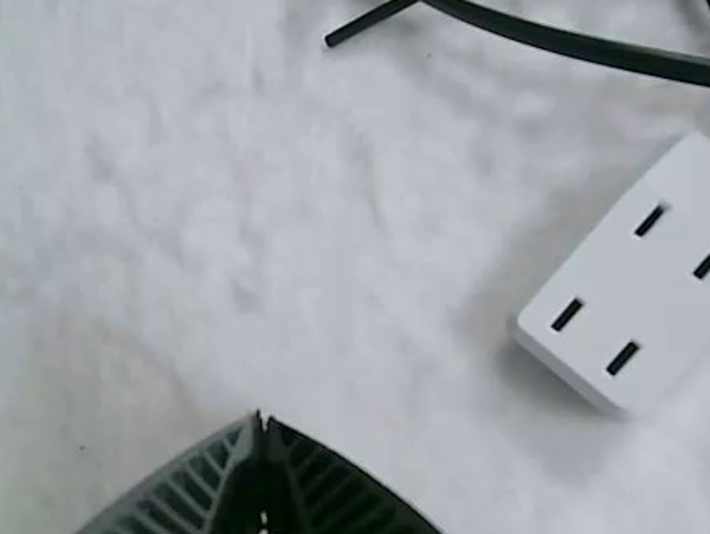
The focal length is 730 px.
**Point column 625, row 386 and point column 333, row 121: which one is nearer to the camera?**
Point column 625, row 386.

**Estimate the distance from the camera to the white outlet socket at pixel column 644, row 296. Round it.**
13 centimetres.

**Point column 121, row 444 is how far from the camera? Round it.**
16 centimetres.

**So how far away from us is point column 81, row 436 in this picture? Round it.**
16 centimetres.

**Find the depth of point column 418, row 491. Round it.**
14 centimetres.

**In this picture, how far from the camera is point column 103, row 340? Round it.**
17 centimetres.

**I need the actual distance from point column 121, row 444 to the white outlet socket at pixel column 644, row 296, not the on-screen one. Round it.**
11 centimetres.

